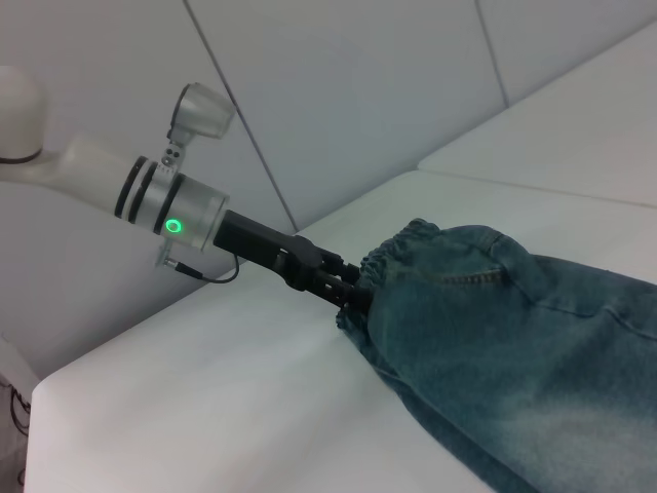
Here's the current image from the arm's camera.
i need the depth for pixel <499, 77>
(Unit: centimeters) Tell me briefly.
=> Somewhere near 94.5 centimeters.
Is pixel <574, 154> nearer the camera than pixel <386, 175>, or is it the reverse? Answer in a sentence.
=> Pixel <574, 154> is closest.
Along the viewing direction, how far away is pixel <384, 210> (centimeters)? Tell me briefly.
=> 83.2 centimeters from the camera.
how far apart pixel <499, 77> and pixel <384, 210>
(Unit: centimeters) Answer in a sentence.
=> They're about 29.7 centimeters apart.
Judging from the image, how far is pixel <386, 175> from pixel <218, 320> (centimeters)? Tell me briefly.
=> Close to 34.7 centimeters.
How far is pixel <508, 221> to pixel <95, 178> (centimeters)? Tell me briefly.
=> Somewhere around 40.1 centimeters.
How far does pixel <95, 178> lie from the point of view of this shot (centimeters)? Tell me briefly.
=> 46.1 centimeters or so.
i need the depth for pixel <218, 320>
(Unit: centimeters) Answer in a sentence.
=> The depth is 73.1 centimeters.
